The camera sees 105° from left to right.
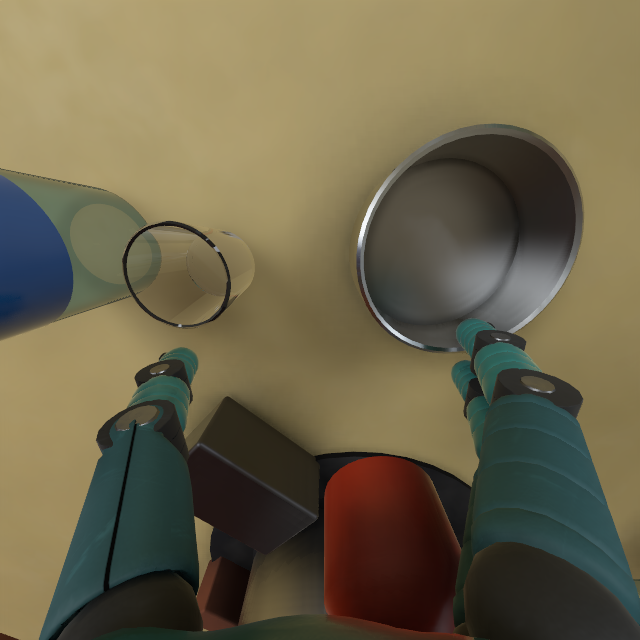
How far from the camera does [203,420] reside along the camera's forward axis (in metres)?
0.192

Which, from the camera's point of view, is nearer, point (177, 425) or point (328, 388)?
point (177, 425)

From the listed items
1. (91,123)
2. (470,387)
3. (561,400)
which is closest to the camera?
(561,400)

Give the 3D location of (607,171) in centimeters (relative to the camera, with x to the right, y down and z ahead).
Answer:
(16.0, -8.3, 13.5)

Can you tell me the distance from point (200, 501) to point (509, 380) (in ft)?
0.639

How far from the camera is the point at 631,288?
157 millimetres

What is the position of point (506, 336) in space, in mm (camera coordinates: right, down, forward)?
(72, 6, 94)

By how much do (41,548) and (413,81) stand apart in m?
0.530

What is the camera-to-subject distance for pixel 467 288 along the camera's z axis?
155 mm

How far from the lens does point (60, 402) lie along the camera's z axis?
198 mm

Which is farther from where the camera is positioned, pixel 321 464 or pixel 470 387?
pixel 321 464

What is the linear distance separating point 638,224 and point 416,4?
17.3 cm

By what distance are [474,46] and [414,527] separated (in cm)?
20.5

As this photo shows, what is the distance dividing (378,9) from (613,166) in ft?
0.491

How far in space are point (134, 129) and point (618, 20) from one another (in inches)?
9.69

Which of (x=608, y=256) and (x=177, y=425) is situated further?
(x=608, y=256)

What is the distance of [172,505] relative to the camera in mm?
53

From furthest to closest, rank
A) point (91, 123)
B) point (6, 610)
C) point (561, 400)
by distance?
point (6, 610) → point (91, 123) → point (561, 400)

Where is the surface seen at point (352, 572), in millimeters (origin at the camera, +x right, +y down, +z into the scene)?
(9, 67, 64)

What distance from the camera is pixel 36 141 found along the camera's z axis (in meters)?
0.136

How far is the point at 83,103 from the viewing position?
13.0cm

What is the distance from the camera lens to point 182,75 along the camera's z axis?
0.410 ft

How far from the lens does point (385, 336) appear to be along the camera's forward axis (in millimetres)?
172
